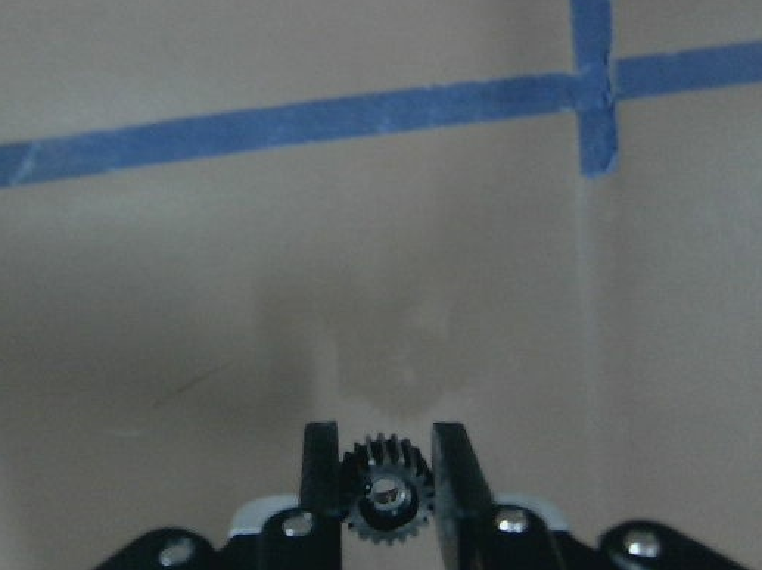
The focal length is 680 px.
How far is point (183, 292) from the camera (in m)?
0.188
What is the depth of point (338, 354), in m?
0.192
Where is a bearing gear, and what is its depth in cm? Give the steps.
Pixel: (383, 475)
Endpoints: (386, 439), (386, 542)
Size in pixels = 542 - 439 = 103 px
Physical size ≈ 2.3 cm
Depth = focal length * physical size / size in pixels = 680 * 2.3 / 103 = 15.2 cm
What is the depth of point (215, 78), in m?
0.178
